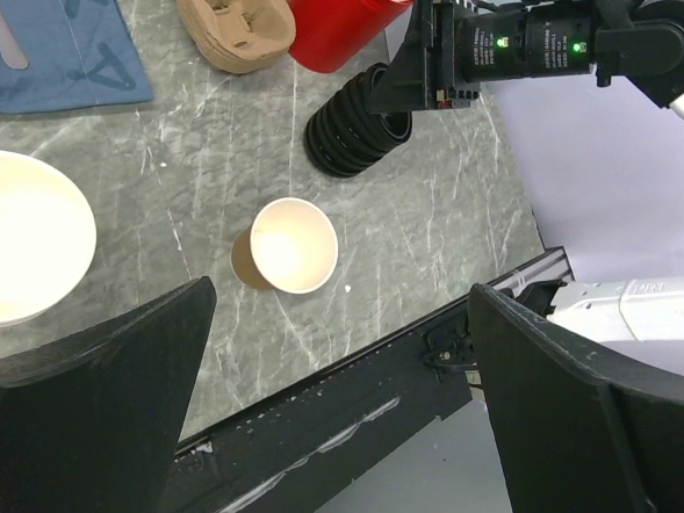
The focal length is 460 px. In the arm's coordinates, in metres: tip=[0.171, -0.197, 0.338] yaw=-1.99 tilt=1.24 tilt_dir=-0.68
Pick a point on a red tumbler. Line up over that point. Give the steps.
Red tumbler: at (339, 11)
Going straight down, the gripper lands at: (133, 334)
Gap right in the image ≈ 0.137 m
Gap up in the image ≈ 0.342 m
Image right, in the arm's axes = (cos(yaw), sin(yaw)) = (cos(-1.99), sin(-1.99)) = (-0.407, -0.913)
Image up, in the arm's axes = (-sin(yaw), cos(yaw)) = (0.913, -0.407)
Move = gap right * image right + gap up * image up = 0.137 * (-0.407, -0.913) + 0.342 * (0.913, -0.407) = (0.256, -0.264) m
Goal = tip + move = (0.171, -0.197) + (0.256, -0.264) = (0.427, -0.461) m
Distance to move = sqrt(0.256^2 + (-0.264)^2) = 0.368 m
Already lined up (within 0.02 m)? 0.368 >= 0.02, so no
